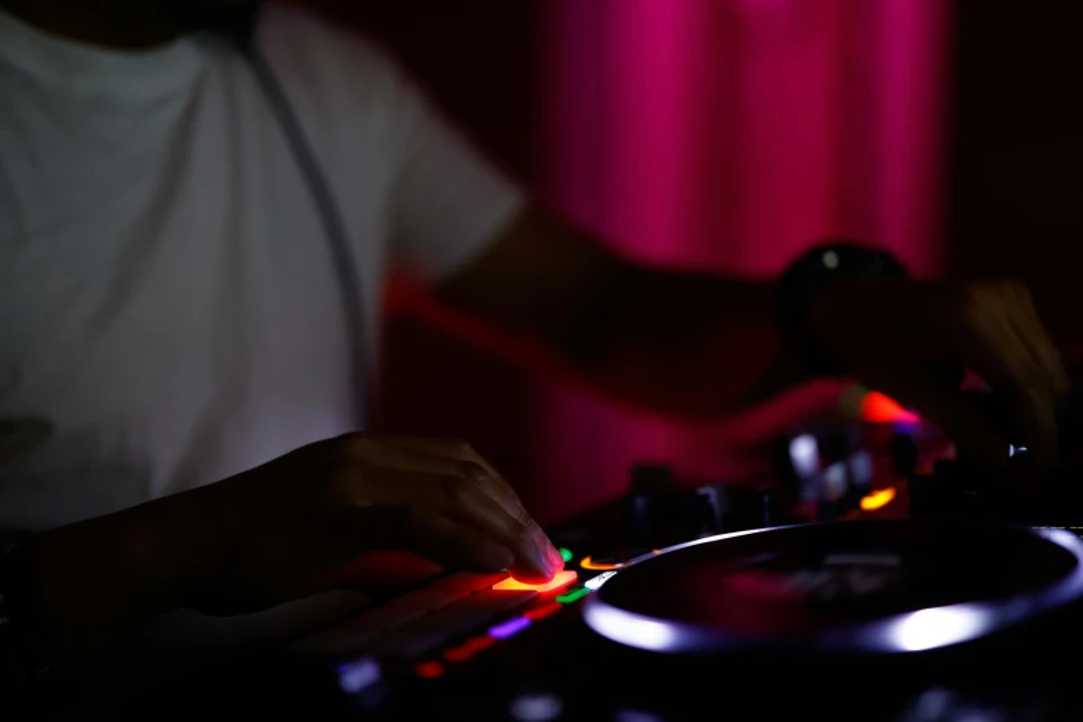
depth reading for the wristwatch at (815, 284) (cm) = 112.2
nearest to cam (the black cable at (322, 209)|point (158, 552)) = point (158, 552)
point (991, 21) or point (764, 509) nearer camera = point (764, 509)
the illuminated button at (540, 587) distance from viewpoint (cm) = 76.8
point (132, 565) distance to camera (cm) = 85.8
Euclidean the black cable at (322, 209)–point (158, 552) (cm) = 57.2
